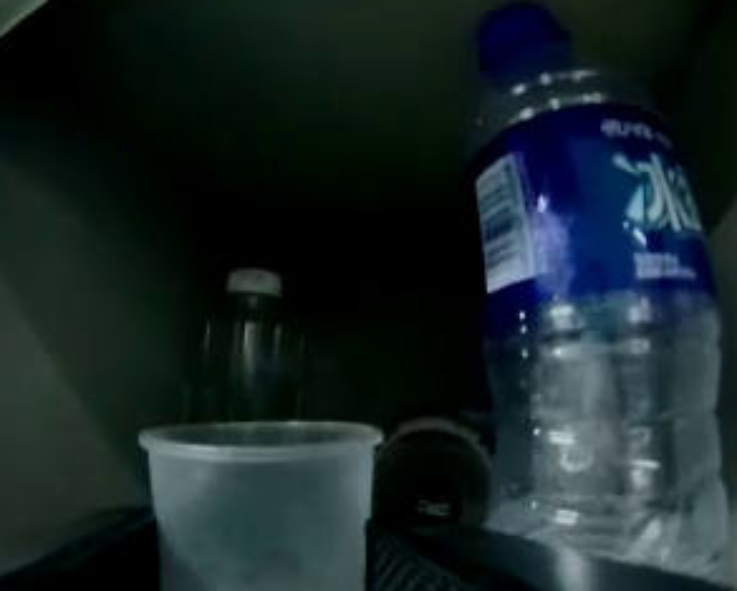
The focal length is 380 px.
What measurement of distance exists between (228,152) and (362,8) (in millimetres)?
109

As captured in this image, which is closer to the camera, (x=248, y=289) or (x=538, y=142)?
(x=538, y=142)

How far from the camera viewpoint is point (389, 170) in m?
0.22

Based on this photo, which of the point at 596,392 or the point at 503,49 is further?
the point at 503,49

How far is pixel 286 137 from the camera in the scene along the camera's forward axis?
19.4 centimetres

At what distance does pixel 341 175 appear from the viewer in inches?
8.96

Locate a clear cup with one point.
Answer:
(258, 549)

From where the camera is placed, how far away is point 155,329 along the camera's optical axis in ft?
0.66

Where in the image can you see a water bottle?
(599, 322)

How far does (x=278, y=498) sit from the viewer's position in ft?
0.23

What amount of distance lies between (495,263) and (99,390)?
18.4cm

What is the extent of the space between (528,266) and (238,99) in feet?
0.49

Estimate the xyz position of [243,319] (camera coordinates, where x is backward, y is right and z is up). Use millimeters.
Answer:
(-242, -82, -15)

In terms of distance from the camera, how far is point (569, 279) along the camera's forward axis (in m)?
0.09

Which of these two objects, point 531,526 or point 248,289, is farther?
point 248,289

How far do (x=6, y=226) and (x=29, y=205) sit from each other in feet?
0.05

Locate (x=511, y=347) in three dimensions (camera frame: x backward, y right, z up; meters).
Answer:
(-0.097, 0.036, -0.012)

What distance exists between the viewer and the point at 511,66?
118 millimetres

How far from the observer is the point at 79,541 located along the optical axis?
0.05m
